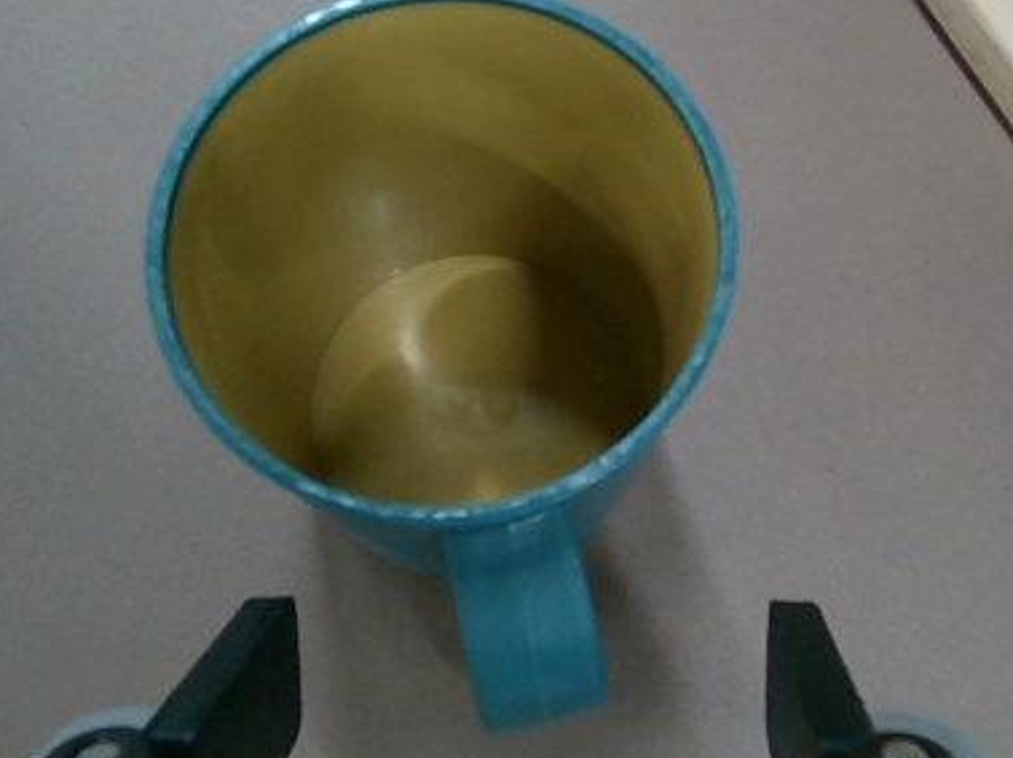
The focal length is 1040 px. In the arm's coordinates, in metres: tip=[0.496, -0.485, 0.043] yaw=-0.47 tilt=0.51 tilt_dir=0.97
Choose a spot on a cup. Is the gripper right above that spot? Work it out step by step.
Cup: pixel (446, 279)
Going straight down, the gripper lands at: (530, 679)
Error right in the picture ~ -0.020 m
Error up in the picture ~ 0.088 m
Picture right, in the arm's axes = (cos(yaw), sin(yaw)) = (cos(-0.47), sin(-0.47)) = (0.892, -0.453)
Picture up, in the arm's axes = (-sin(yaw), cos(yaw)) = (0.453, 0.892)
Move = error right * picture right + error up * picture up = -0.020 * (0.892, -0.453) + 0.088 * (0.453, 0.892) = (0.022, 0.088) m
Target = tip + move = (0.496, -0.485) + (0.022, 0.088) = (0.518, -0.397) m
Distance to move = sqrt(0.022**2 + 0.088**2) = 0.091 m
Lined up (within 0.02 m)? 0.091 >= 0.02, so no
